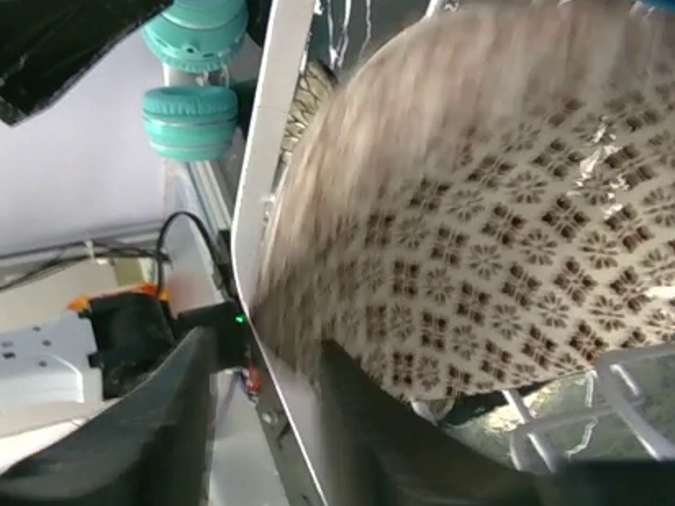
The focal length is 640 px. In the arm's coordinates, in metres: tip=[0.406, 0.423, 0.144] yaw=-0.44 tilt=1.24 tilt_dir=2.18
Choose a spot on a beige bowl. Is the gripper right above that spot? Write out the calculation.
Beige bowl: at (508, 231)
Where the gripper would land: (410, 307)
Error right in the picture ≈ 0.002 m
Error up in the picture ≈ 0.017 m
Picture right, in the arm's axes = (cos(yaw), sin(yaw)) = (cos(-0.44), sin(-0.44)) = (0.905, -0.426)
Picture up, in the arm's axes = (-sin(yaw), cos(yaw)) = (0.426, 0.905)
Move = error right × picture right + error up × picture up = 0.002 × (0.905, -0.426) + 0.017 × (0.426, 0.905) = (0.009, 0.015) m
New position = tip + move = (0.406, 0.423) + (0.009, 0.015) = (0.415, 0.438) m
Distance to move = √(0.009² + 0.015²) = 0.017 m
Lined up (within 0.02 m)? 0.017 < 0.02, so yes
